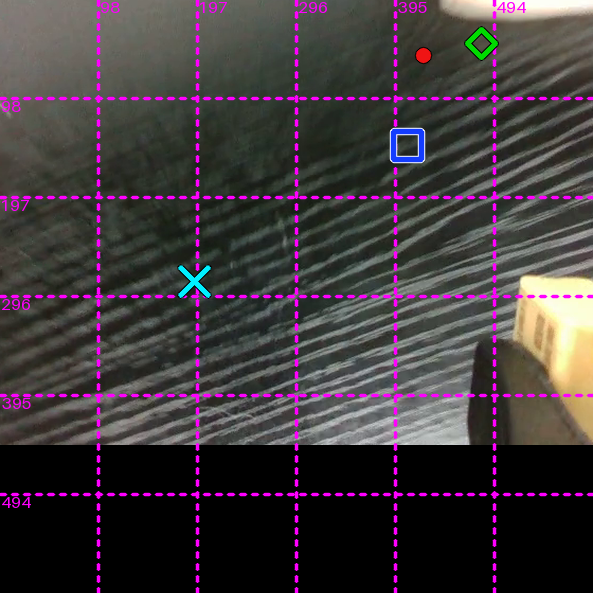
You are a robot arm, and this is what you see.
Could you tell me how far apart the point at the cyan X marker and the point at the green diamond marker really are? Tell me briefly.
Roughly 111 millimeters in a straight line.
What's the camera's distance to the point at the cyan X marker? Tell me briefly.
Its depth is about 194 millimeters.
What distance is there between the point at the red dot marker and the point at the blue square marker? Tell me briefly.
That's roughly 26 millimeters.
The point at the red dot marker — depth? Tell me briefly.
Looks like 187 millimeters.
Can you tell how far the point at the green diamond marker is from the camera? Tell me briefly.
The point at the green diamond marker sits about 189 millimeters away.
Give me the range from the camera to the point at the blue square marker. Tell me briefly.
190 millimeters.
